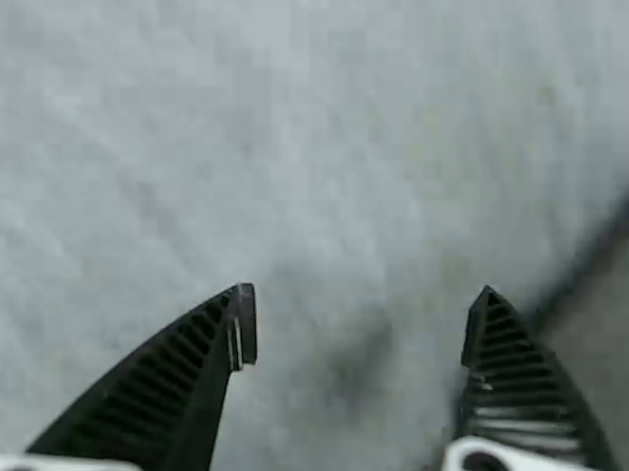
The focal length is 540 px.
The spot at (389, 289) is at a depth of 14.3 cm.
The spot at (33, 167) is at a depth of 11.3 cm.
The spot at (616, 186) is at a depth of 14.8 cm.
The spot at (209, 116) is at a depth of 11.8 cm.
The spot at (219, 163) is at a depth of 12.2 cm.
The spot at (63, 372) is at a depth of 13.0 cm.
